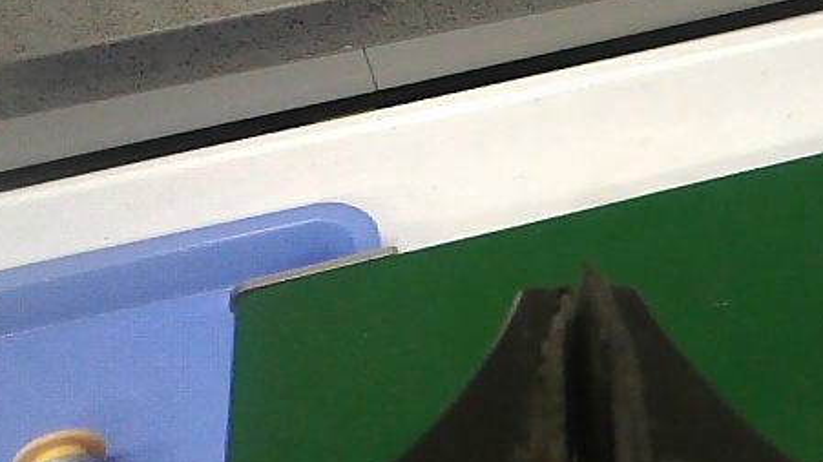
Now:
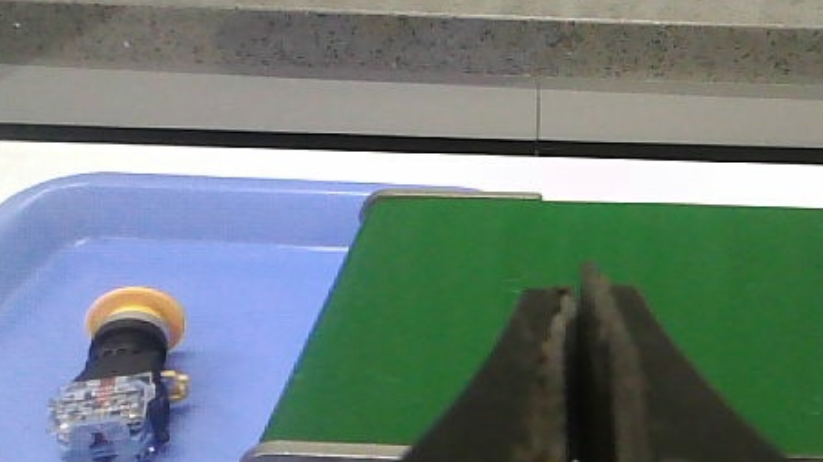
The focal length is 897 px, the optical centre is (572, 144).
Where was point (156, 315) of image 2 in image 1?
[77, 451]
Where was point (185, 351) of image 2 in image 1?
[111, 456]
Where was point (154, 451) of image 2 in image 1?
out of view
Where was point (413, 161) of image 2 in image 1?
[261, 148]
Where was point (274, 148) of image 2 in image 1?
[117, 166]
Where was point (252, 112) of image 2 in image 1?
[80, 139]
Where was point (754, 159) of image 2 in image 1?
[588, 58]
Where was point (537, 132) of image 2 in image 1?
[375, 84]
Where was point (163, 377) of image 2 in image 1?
out of view
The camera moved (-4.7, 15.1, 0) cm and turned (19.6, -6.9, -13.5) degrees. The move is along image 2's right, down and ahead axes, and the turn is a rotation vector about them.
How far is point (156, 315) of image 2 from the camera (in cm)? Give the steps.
Same point in image 1: (77, 451)
Lens distortion: small
With the camera's turn undone = (77, 451) rotated by (-19.6, 6.9, 13.5) degrees = (41, 678)
Disparity in y = 678 - 315 = 363 px
Pixels from centre = 678 - 144 = 534 px
Depth = (focal length * move down - pixels from centre * move ahead) / disparity = (897 * 15.1 - 534 * 0) / 363 = (13544.7 - 0) / 363 = 13544.7 / 363 = 37.3 cm
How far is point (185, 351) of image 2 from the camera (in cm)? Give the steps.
Same point in image 1: (111, 456)
Lens distortion: small
With the camera's turn undone = (111, 456) rotated by (-19.6, 6.9, 13.5) degrees = (71, 696)
Disparity in y = 696 - 351 = 345 px
Pixels from centre = 696 - 144 = 552 px
Depth = (focal length * move down - pixels from centre * move ahead) / disparity = (897 * 15.1 - 552 * 0) / 345 = (13544.7 - 0) / 345 = 13544.7 / 345 = 39.3 cm
